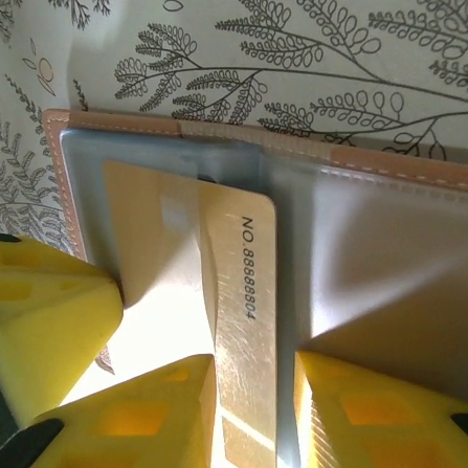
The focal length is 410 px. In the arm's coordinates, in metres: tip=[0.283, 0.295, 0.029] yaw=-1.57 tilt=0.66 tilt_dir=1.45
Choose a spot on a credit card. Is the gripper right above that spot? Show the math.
Credit card: pixel (242, 280)
Spot straight below the gripper: (263, 364)
Error right in the image ≈ -0.004 m
Error up in the image ≈ 0.022 m
Image right, in the arm's axes = (cos(yaw), sin(yaw)) = (cos(-1.57), sin(-1.57)) = (0.001, -1.000)
Image up, in the arm's axes = (-sin(yaw), cos(yaw)) = (1.000, 0.001)
Move = error right × image right + error up × image up = -0.004 × (0.001, -1.000) + 0.022 × (1.000, 0.001) = (0.022, 0.004) m
Target = tip + move = (0.283, 0.295) + (0.022, 0.004) = (0.305, 0.299) m
Distance to move = √(0.022² + 0.004²) = 0.022 m
Lined up (within 0.02 m)? 0.022 ≥ 0.02, so no
